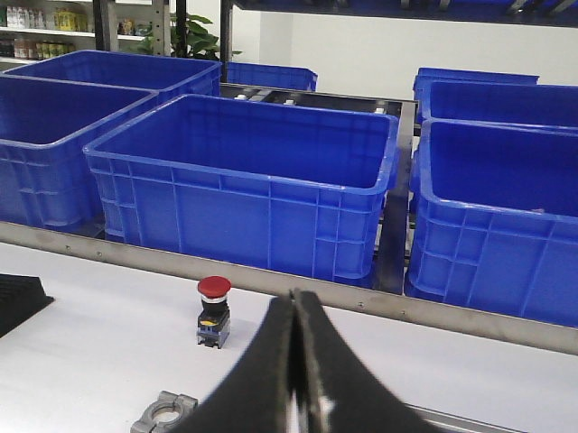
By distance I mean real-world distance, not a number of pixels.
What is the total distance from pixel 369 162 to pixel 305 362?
776 mm

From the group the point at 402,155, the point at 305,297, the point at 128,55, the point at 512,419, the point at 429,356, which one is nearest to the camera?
the point at 305,297

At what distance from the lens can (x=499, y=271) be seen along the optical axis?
0.544 meters

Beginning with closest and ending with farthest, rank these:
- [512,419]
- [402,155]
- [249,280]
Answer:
[512,419]
[249,280]
[402,155]

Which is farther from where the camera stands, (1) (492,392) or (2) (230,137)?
(2) (230,137)

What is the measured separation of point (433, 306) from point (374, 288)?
7.7 cm

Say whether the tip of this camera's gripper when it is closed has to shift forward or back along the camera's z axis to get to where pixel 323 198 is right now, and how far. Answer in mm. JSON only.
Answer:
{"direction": "forward", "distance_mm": 441}

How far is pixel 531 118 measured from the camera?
39.97 inches

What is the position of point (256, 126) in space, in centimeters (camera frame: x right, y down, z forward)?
(-5.7, -15.5, 86.8)

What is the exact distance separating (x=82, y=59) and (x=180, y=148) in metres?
0.592

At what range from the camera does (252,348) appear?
0.086 m

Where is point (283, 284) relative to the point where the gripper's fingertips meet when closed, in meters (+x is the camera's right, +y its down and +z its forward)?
(-0.007, 0.079, 0.514)

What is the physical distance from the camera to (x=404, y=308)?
23.33 inches

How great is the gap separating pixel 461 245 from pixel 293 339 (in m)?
0.498

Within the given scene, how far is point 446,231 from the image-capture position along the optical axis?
21.19 inches

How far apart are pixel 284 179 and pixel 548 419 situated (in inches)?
15.05

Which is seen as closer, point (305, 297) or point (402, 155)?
point (305, 297)

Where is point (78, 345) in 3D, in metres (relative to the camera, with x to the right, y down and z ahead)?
(-0.240, 0.160, 0.516)

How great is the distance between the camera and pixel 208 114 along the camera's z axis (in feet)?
2.901

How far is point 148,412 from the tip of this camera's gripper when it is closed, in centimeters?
36.7

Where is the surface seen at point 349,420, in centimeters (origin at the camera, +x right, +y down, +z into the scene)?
(0.9, 3.0, 6.3)

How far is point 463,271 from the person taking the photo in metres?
0.558

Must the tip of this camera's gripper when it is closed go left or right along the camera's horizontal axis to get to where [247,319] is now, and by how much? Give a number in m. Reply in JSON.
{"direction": "left", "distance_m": 0.054}

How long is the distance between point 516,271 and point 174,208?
451mm

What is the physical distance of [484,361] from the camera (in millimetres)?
529

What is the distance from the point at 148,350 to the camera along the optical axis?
51.3 centimetres

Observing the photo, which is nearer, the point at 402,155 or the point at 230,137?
the point at 230,137
